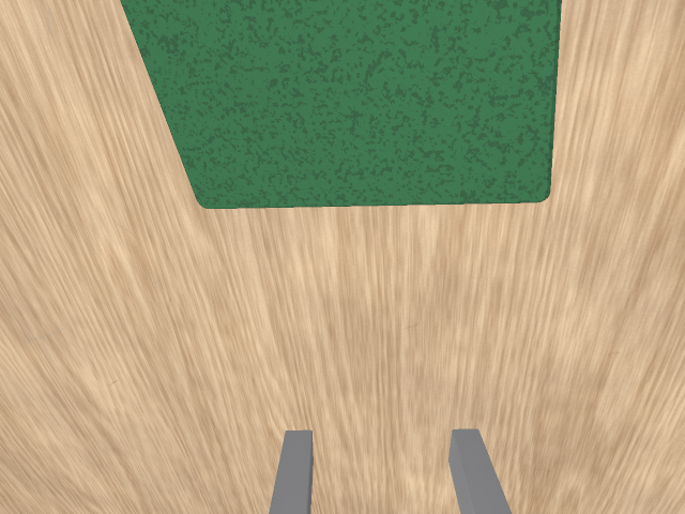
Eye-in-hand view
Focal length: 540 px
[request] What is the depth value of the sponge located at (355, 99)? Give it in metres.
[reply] 0.144 m
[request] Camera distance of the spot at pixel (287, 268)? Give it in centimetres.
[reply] 22.7 cm
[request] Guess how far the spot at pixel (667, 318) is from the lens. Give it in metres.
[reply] 0.196 m
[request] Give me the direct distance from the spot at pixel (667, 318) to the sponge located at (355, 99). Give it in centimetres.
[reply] 14.1 cm
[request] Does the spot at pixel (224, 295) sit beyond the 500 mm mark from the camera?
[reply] No
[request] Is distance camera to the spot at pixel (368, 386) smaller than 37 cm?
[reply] Yes
